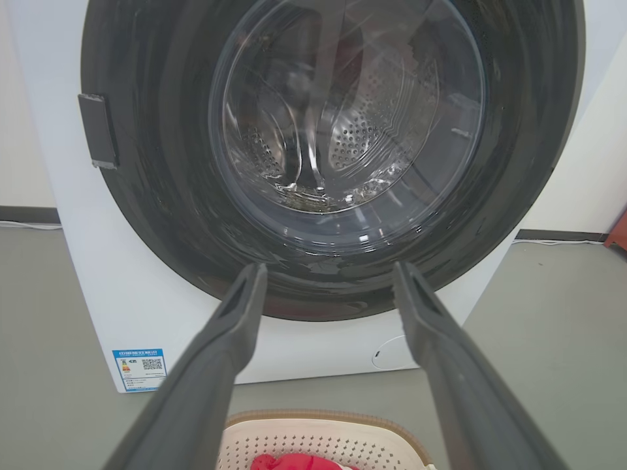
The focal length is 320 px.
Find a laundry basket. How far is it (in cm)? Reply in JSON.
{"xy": [360, 441], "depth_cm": 42.6}
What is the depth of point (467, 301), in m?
0.551
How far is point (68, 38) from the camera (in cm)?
23.9
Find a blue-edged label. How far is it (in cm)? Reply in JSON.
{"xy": [140, 363], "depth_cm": 46.8}
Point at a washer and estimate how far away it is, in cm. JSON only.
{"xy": [319, 138], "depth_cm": 36.9}
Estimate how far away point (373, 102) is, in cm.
35.9
